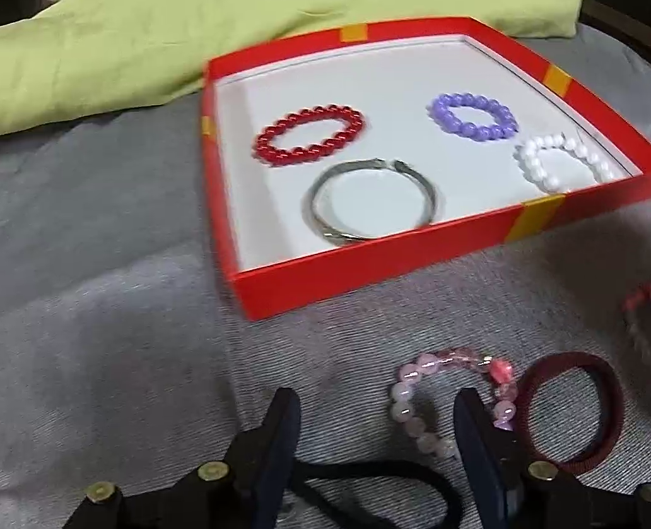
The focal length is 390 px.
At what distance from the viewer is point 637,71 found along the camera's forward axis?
1.145ft

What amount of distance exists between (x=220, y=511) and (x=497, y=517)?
57mm

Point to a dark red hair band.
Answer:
[572,411]

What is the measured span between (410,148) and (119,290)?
0.185 m

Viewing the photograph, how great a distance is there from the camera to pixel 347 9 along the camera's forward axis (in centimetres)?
33.8

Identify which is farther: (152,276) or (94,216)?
(94,216)

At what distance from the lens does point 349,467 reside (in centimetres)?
12.3

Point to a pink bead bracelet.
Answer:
[436,388]

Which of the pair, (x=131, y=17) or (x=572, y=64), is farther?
(x=572, y=64)

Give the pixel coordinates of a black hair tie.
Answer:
[386, 509]

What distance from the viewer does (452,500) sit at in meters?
0.109

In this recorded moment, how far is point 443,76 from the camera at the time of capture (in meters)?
0.287

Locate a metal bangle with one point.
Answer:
(370, 202)

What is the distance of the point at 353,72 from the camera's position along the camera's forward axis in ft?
0.984

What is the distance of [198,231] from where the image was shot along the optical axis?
209 mm

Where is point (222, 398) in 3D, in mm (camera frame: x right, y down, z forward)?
(-43, 53, 146)

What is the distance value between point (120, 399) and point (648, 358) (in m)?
0.242

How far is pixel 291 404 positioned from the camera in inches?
4.18

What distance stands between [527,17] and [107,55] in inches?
18.01

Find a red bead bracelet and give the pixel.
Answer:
[308, 135]

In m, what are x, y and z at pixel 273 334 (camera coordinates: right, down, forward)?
(-0.022, 0.029, 0.161)

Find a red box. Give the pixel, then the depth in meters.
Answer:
(373, 275), 0.164 meters

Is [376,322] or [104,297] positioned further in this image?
[104,297]
